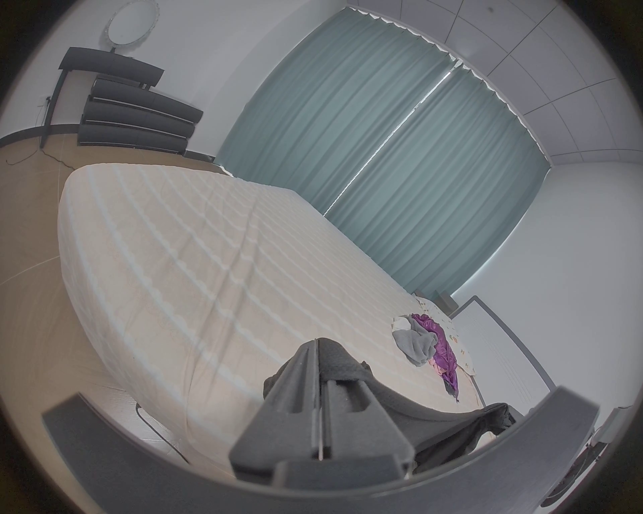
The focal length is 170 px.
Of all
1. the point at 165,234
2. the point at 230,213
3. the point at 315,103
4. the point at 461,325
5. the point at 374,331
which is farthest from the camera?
the point at 315,103

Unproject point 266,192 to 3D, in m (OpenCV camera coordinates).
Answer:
(-0.312, -0.367, 0.931)

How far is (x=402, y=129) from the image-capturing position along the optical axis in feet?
4.41

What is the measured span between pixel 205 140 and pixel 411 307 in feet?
8.85

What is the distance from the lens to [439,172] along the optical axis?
4.527ft

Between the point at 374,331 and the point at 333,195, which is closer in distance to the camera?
the point at 374,331

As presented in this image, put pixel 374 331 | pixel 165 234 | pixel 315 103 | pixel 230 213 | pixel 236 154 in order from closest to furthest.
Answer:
pixel 165 234 → pixel 230 213 → pixel 374 331 → pixel 315 103 → pixel 236 154

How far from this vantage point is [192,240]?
320 millimetres

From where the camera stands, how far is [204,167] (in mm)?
1663

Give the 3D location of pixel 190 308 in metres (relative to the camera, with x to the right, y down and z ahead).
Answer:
(-0.205, 0.081, 0.226)

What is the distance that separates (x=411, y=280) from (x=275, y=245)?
5.507 ft

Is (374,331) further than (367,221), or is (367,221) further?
(367,221)

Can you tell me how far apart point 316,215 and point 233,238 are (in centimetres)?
94.9

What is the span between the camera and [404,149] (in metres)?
1.40

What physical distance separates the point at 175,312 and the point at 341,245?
3.237 ft

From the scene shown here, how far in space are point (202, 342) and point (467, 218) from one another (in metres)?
2.13

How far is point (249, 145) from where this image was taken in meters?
1.74

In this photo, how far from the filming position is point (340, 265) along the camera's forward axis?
0.81 meters

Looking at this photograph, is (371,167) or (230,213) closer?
(230,213)

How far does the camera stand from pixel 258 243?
1.598ft

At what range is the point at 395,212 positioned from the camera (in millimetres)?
1599

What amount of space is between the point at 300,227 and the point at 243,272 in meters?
0.52

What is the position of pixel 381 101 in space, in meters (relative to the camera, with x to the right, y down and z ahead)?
(0.596, -1.541, 1.304)
